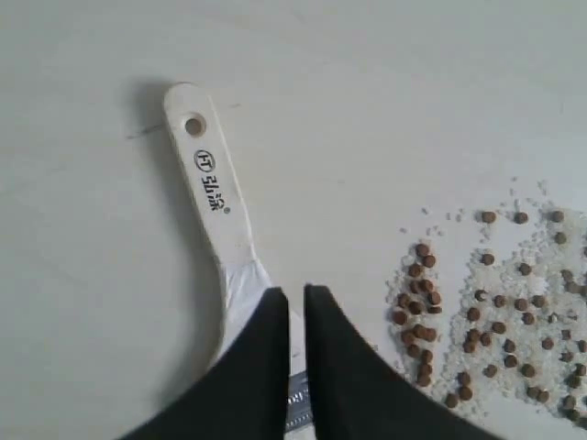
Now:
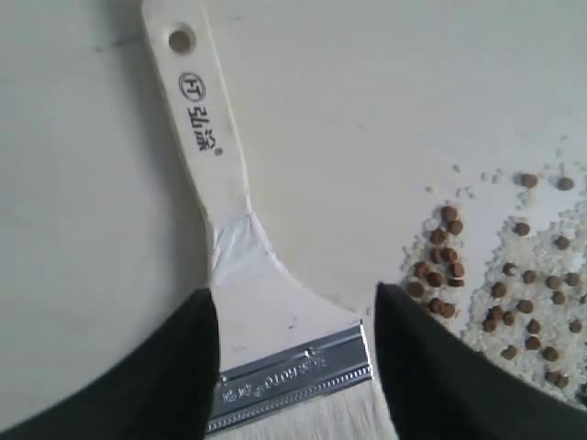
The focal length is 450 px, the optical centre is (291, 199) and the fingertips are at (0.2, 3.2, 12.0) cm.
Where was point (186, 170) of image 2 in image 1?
[201, 227]
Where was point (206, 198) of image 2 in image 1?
[218, 248]
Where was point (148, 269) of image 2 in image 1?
[173, 313]
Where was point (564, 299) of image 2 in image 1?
[533, 319]
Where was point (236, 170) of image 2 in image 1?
[241, 224]
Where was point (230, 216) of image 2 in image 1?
[238, 262]
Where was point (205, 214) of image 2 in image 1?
[218, 262]
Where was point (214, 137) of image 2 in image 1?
[223, 199]
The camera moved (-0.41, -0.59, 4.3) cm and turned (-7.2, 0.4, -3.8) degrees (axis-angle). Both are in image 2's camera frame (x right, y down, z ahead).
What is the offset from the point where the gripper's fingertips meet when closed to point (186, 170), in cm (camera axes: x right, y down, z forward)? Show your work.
Same point in image 1: (201, 227)
Lens distortion: small, but there's too little parallax to triangulate reliably
Depth ≈ 18.5 cm
Right of the camera = (x - centre x) · depth / focal length = (186 - 291) · 18.5 / 450 = -4.3 cm
Down from the camera = (y - centre y) · depth / focal length = (170 - 199) · 18.5 / 450 = -1.2 cm
Offset = (right, down, depth) - fingertips = (-4.3, -1.2, 18.5) - (0.2, 3.2, 12.0) = (-4.5, -4.4, 6.5) cm
Between the fingers? no
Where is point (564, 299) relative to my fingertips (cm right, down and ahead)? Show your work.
Same point in image 1: (533, 319)
Lens distortion: small
With the camera's turn undone = (533, 319) rotated by (7.2, -0.4, 3.8) degrees = (516, 275)
Disparity in x = 516 - 564 = -48 px
Pixels from centre = 516 - 291 = 225 px
Depth = (focal length · move right - pixels from centre · move ahead) / disparity = (450 · (-0.41) - 225 · 4.3) / (-48) = (-184.5 - 967.5) / (-48) = -1152 / (-48) = 24.0 cm
Right of the camera ≈ 14.3 cm
Down from the camera ≈ 5.2 cm
Offset = (right, down, depth) - fingertips = (14.3, 5.2, 24.0) - (0.2, 3.2, 12.0) = (14.1, 2.0, 12.0) cm
Between the fingers? no
